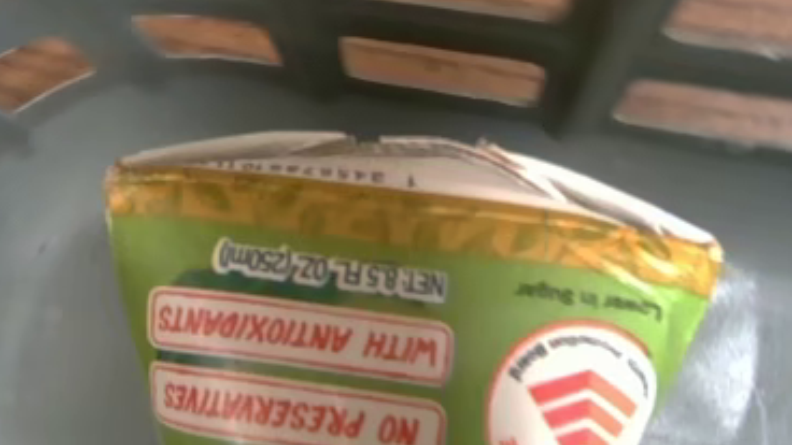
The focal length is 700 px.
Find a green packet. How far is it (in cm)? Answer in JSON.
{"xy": [416, 306], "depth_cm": 6.2}
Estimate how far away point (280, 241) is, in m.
0.064
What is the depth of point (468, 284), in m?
0.062
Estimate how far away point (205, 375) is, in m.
0.063
